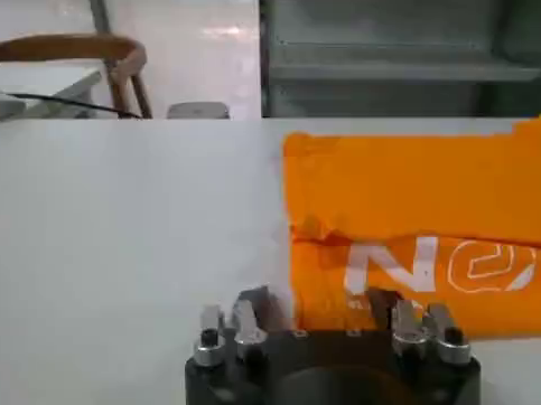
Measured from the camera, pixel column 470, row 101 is 1535 mm away.
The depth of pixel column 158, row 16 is 1631 mm.
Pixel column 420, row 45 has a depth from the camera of 1460 mm.
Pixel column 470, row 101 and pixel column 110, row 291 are 1690 mm apart.
